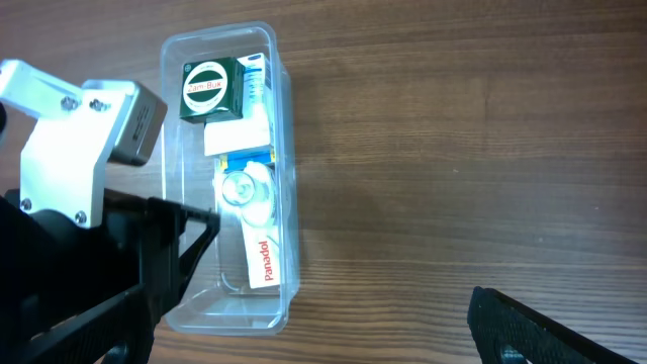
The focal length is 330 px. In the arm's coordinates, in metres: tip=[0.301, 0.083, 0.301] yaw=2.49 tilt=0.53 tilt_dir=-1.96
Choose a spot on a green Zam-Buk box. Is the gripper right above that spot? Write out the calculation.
Green Zam-Buk box: at (212, 80)
Spot straight below the gripper: (360, 230)
Offset right in the image ≈ -0.150 m
Offset up in the image ≈ 0.160 m
Image right, in the arm's axes = (cos(yaw), sin(yaw)) = (cos(2.49), sin(2.49)) = (-0.795, 0.606)
Image up, in the arm's axes = (-sin(yaw), cos(yaw)) = (-0.606, -0.795)
Move = offset right * image right + offset up * image up = -0.150 * (-0.795, 0.606) + 0.160 * (-0.606, -0.795) = (0.022, -0.218) m
Target = tip + move = (0.301, 0.083) + (0.022, -0.218) = (0.323, -0.135) m
Distance to move = sqrt(0.022^2 + (-0.218)^2) = 0.219 m
Lined up (within 0.02 m)? 0.219 >= 0.02, so no
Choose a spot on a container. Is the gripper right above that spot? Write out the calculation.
Container: at (225, 307)
Spot straight below the gripper: (360, 230)
Offset right in the image ≈ -0.153 m
Offset up in the image ≈ -0.089 m
Image right, in the arm's axes = (cos(yaw), sin(yaw)) = (cos(2.49), sin(2.49)) = (-0.795, 0.606)
Image up, in the arm's axes = (-sin(yaw), cos(yaw)) = (-0.606, -0.795)
Move = offset right * image right + offset up * image up = -0.153 * (-0.795, 0.606) + (-0.089) * (-0.606, -0.795) = (0.176, -0.022) m
Target = tip + move = (0.301, 0.083) + (0.176, -0.022) = (0.477, 0.061) m
Distance to move = sqrt(0.176^2 + (-0.022)^2) = 0.177 m
Lined up (within 0.02 m)? 0.177 >= 0.02, so no
